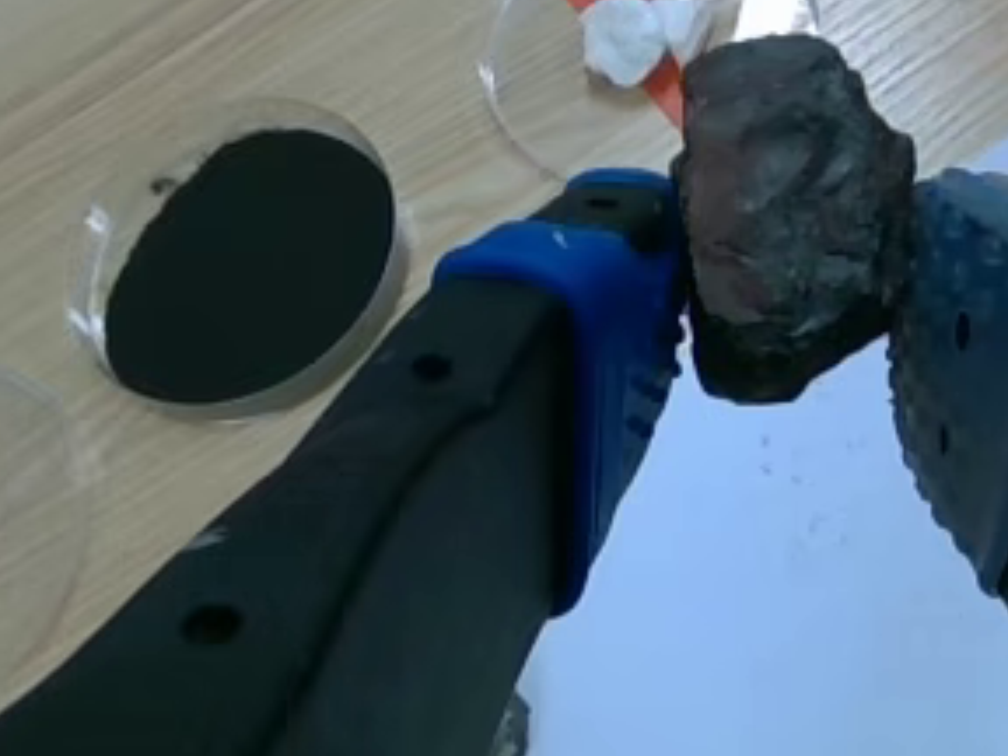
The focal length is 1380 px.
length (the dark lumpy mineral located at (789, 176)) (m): 0.035
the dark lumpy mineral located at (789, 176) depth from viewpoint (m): 0.135
